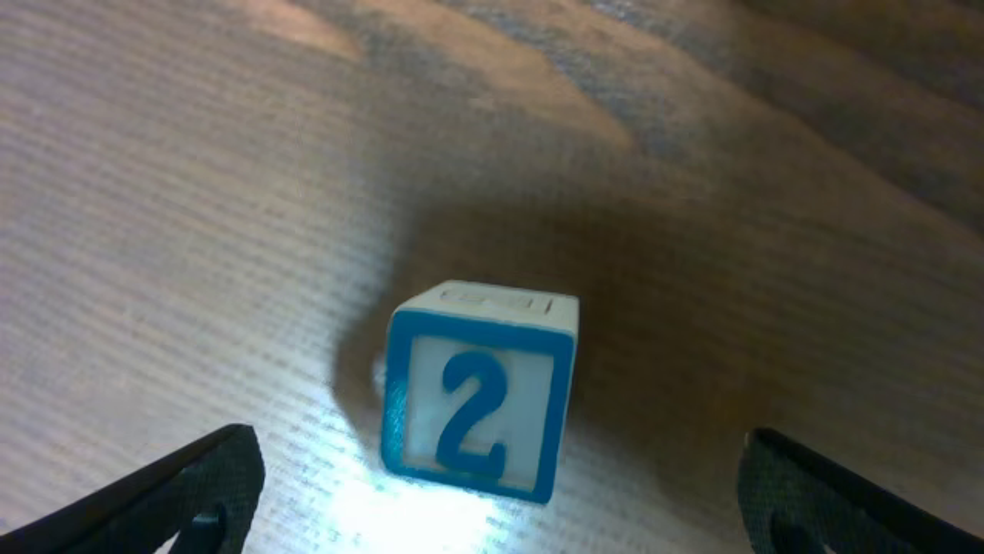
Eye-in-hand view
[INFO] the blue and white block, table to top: 3.1 cm.
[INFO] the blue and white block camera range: 7.7 cm.
